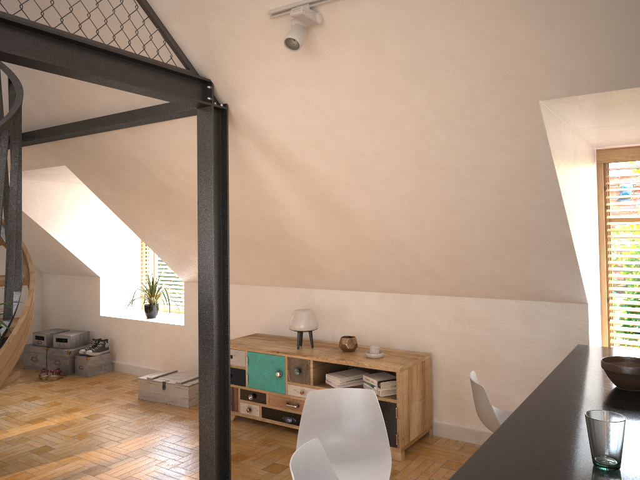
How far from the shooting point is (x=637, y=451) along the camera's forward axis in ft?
5.40

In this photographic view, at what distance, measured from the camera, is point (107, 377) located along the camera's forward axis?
6156mm

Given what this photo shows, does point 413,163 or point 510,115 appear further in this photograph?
point 413,163

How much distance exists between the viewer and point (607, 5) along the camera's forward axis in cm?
219

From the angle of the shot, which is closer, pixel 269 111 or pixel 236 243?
pixel 269 111

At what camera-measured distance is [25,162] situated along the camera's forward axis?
5.01m

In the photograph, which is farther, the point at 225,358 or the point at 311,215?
the point at 311,215

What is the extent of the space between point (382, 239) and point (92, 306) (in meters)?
4.36

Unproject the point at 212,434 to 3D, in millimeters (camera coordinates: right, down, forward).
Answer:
(-637, 1285, 3271)

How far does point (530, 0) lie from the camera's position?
7.45 ft

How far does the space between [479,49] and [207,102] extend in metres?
1.59

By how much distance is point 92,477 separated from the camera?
11.9 feet

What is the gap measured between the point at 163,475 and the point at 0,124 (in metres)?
2.40

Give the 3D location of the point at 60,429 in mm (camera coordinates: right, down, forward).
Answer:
(-2128, 1742, 4537)

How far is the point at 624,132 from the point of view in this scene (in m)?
3.51

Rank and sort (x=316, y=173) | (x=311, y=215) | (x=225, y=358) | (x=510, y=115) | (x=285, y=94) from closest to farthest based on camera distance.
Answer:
1. (x=510, y=115)
2. (x=285, y=94)
3. (x=225, y=358)
4. (x=316, y=173)
5. (x=311, y=215)

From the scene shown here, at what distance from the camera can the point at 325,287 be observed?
15.9ft

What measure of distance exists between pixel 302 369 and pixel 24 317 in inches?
82.2

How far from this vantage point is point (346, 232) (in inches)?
160

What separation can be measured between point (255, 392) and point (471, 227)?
7.45 ft

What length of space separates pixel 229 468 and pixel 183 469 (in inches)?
21.4

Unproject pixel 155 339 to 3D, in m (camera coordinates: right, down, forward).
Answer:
(-1.82, 1.35, 6.11)

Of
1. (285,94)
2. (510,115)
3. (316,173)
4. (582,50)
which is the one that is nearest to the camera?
(582,50)
